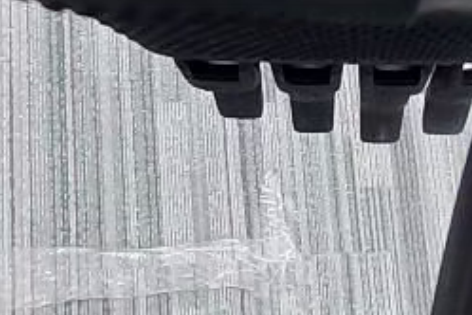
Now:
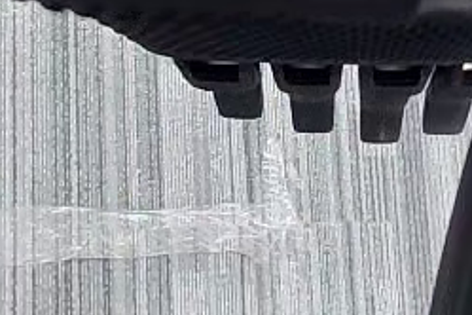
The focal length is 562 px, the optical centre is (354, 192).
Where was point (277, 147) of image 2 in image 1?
[275, 180]
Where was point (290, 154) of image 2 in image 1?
[288, 187]
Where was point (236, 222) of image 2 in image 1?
[235, 257]
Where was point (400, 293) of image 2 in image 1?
out of view
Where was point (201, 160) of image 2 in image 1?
[199, 196]
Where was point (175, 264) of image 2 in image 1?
[175, 302]
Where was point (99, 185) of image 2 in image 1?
[97, 224]
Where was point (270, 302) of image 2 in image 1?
out of view
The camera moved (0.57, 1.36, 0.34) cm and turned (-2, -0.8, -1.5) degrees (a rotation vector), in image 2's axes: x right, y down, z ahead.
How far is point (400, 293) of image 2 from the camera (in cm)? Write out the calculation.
Match in image 1: out of view, so can't triangulate
Depth ≈ 63.0 cm
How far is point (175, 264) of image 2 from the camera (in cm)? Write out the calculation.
Match in image 1: (175, 302)
Lens distortion: small
With the camera's turn undone = (175, 302) rotated by (2, 0.8, 1.5) degrees = (182, 277)
Parallax in y = 277 − 264 = 13 px
Pixels from centre = 277 − 192 = 85 px
Depth = (focal length × move down − pixels from centre × move ahead) ÷ parallax = (562 × 1.36 − 85 × 0.34) ÷ 13 = (764.32 − 28.9) ÷ 13 = 735.42 ÷ 13 = 56.6 cm
